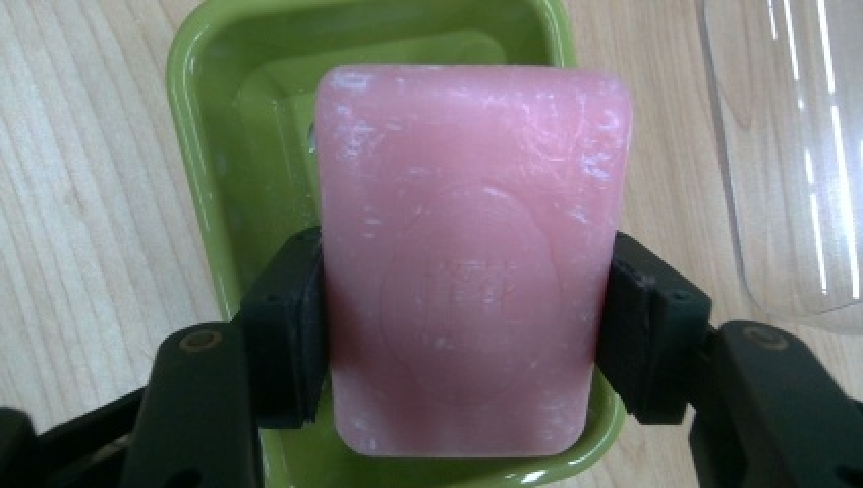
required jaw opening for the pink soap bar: 4.4 cm
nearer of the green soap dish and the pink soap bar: the pink soap bar
